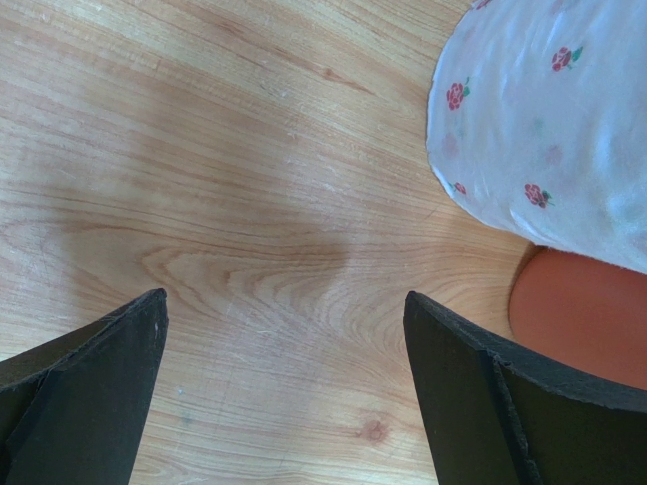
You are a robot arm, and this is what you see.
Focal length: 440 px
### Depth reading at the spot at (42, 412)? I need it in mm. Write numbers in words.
Sixty-seven millimetres.

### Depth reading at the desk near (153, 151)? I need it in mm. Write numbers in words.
One hundred forty-one millimetres.

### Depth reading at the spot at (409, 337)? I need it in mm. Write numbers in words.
One hundred forty-four millimetres.

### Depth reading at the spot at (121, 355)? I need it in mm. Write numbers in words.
One hundred one millimetres.

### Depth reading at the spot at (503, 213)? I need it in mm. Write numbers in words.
One hundred sixty-two millimetres.

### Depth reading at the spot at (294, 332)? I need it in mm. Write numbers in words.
One hundred seventy-eight millimetres.

